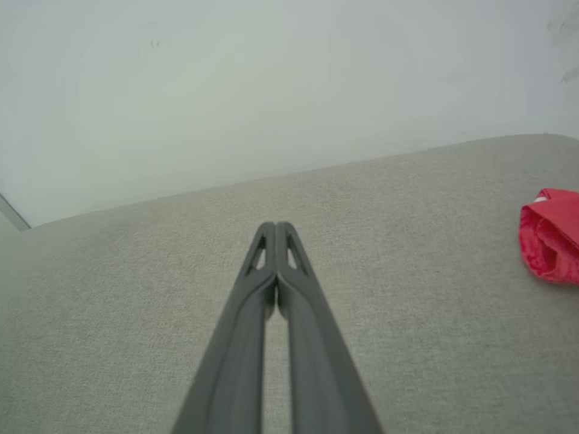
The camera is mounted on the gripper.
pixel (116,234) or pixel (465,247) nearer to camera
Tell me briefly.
Going with pixel (465,247).
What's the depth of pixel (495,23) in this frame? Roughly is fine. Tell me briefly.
Around 0.51 m.
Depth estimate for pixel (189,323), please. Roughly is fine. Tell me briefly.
Close to 0.28 m.
